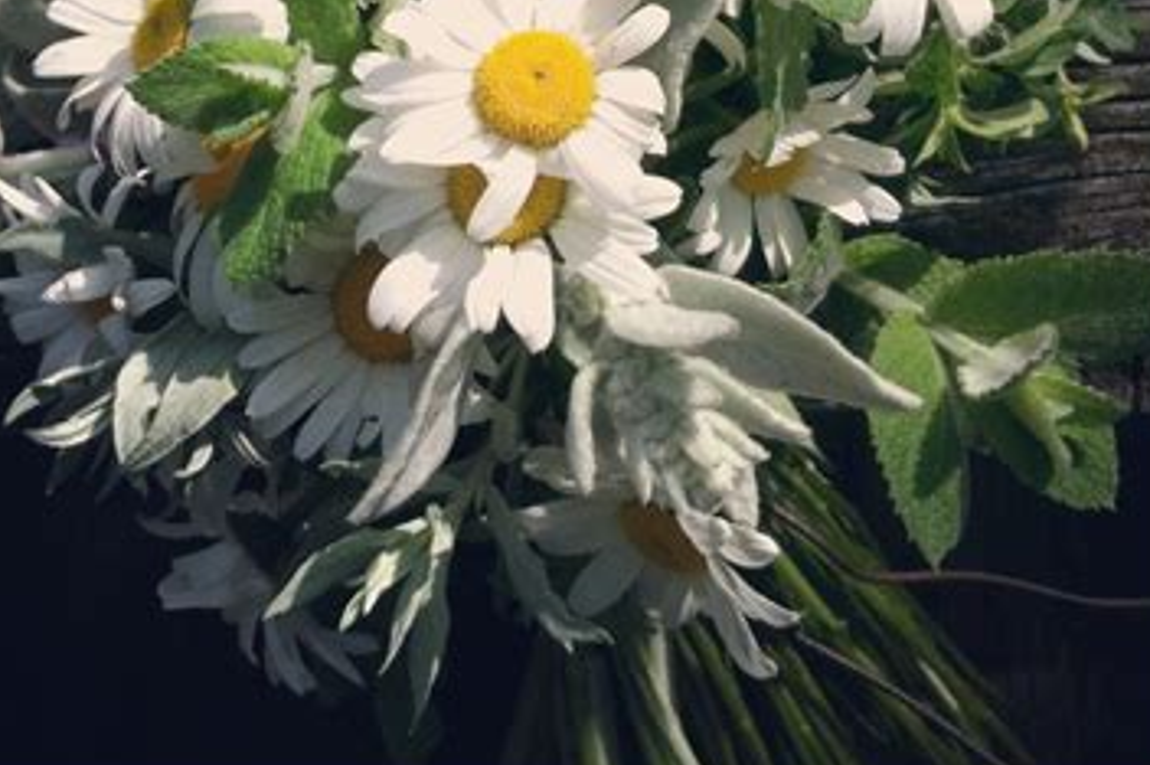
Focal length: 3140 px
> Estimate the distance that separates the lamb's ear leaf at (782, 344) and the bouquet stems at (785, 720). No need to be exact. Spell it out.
Six inches.
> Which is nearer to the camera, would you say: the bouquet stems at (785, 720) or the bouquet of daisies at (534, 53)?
The bouquet of daisies.
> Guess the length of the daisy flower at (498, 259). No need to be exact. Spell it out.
Two inches.
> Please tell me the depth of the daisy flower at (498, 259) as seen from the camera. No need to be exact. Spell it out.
Twenty-five inches.
